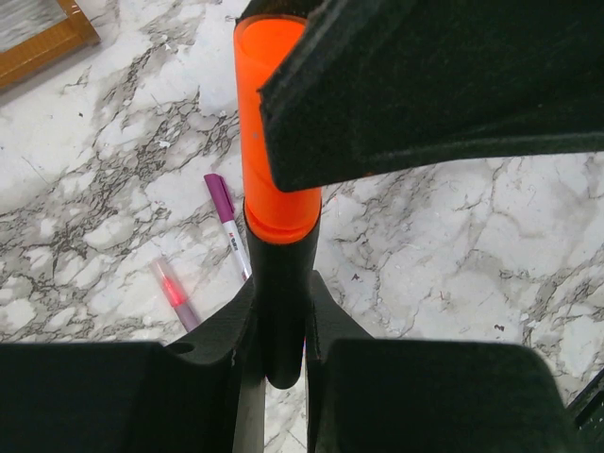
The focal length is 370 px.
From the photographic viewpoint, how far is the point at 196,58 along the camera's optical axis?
31.7 cm

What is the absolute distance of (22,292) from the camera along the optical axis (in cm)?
28.2

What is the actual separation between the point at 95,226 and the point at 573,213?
42.2cm

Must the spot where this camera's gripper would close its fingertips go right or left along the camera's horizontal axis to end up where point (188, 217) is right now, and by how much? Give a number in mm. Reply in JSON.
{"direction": "left", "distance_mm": 89}

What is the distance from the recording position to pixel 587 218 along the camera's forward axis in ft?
1.13

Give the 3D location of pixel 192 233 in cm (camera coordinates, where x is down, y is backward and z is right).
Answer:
(0.2, -30.1, -9.2)

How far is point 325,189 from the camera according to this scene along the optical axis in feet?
1.04

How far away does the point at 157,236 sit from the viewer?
0.30m

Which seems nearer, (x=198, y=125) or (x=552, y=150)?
(x=552, y=150)

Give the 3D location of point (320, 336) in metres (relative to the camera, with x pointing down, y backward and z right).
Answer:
(0.023, -0.082, 0.003)

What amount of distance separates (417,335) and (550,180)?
0.636 feet

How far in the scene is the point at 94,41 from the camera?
296mm

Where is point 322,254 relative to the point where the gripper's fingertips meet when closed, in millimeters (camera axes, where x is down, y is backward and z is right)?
(1, -163, 21)

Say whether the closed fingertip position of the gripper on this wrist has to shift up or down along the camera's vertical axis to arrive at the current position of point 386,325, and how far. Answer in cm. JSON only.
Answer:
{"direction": "down", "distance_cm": 6.1}

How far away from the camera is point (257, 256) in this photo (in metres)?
0.08

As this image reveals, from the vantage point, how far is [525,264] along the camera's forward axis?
332 millimetres

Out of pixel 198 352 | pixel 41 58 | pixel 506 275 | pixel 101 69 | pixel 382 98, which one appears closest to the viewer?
pixel 382 98

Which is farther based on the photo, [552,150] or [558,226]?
[558,226]

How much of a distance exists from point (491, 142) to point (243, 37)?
4.3 cm

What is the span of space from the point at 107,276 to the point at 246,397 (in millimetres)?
255

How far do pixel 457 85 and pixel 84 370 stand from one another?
5.3cm

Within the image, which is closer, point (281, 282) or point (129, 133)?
point (281, 282)

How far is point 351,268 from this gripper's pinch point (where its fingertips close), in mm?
171

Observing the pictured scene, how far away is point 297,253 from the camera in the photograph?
8.2 centimetres

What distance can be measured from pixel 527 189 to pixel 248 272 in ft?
0.87

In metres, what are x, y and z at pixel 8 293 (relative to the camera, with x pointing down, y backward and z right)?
(0.048, -0.281, -0.228)

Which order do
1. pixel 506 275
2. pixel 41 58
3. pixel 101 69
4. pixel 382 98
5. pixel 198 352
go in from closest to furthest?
1. pixel 382 98
2. pixel 198 352
3. pixel 41 58
4. pixel 101 69
5. pixel 506 275
